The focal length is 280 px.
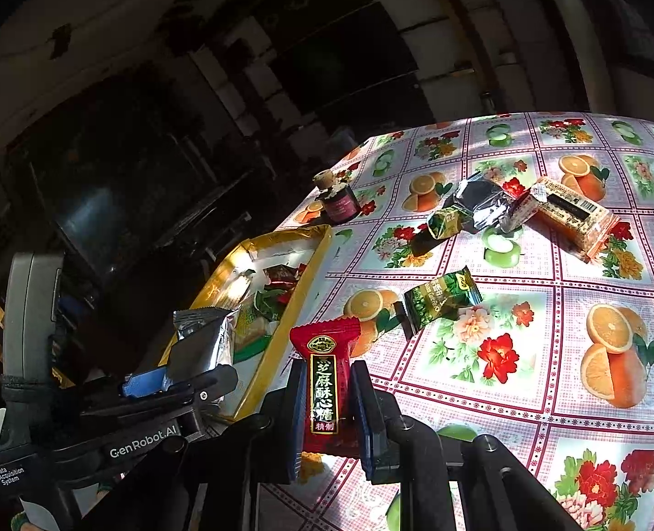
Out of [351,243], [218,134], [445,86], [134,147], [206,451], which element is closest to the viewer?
[206,451]

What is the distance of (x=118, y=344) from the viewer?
86.45 inches

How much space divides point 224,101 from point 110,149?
4.718ft

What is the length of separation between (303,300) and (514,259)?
0.771 feet

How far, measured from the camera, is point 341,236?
0.441m

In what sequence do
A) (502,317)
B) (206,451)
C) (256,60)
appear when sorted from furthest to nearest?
(256,60) → (502,317) → (206,451)

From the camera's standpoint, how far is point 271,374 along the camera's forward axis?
255 mm

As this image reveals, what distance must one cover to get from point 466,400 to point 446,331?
0.068 metres

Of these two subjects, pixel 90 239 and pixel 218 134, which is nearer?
pixel 90 239

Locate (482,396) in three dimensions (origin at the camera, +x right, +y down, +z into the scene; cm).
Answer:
(11.0, 8.9, 15.9)

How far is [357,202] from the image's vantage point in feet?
1.582

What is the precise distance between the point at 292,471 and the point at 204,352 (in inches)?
5.34

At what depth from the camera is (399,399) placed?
0.629 feet

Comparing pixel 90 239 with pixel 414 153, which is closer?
pixel 414 153

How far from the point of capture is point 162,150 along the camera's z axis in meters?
2.800

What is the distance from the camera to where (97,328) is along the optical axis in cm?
204.5

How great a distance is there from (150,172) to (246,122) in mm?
1261

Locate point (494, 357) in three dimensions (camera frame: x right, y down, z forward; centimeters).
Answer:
(12.8, 6.7, 17.7)

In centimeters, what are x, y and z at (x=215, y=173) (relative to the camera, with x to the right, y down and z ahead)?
(-144.4, -123.9, 335.0)

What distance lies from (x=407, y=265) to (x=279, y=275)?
0.163 metres

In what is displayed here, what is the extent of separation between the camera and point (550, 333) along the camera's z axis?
6.37 inches

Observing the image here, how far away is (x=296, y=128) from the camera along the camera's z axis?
8.997 ft

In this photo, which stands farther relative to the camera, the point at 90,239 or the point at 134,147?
the point at 134,147
